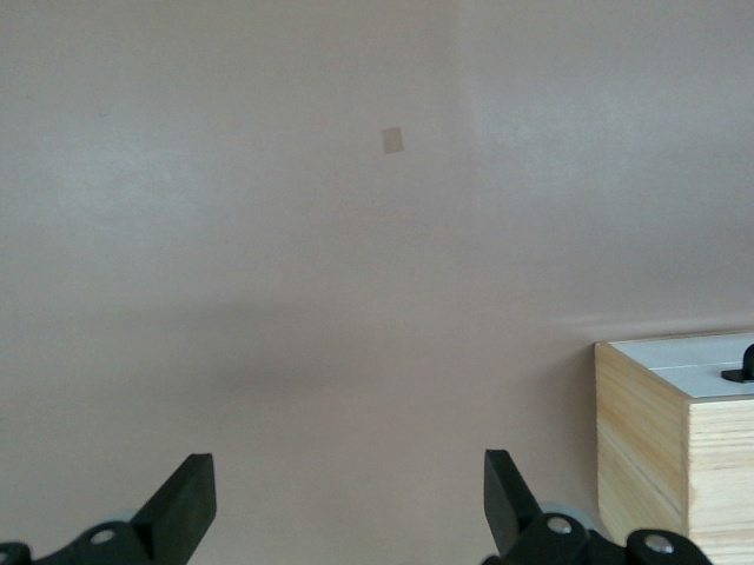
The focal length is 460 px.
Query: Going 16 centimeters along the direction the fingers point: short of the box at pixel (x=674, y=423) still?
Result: yes
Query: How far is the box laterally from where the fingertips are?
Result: 28.6 centimeters right
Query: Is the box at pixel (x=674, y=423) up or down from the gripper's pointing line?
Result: down
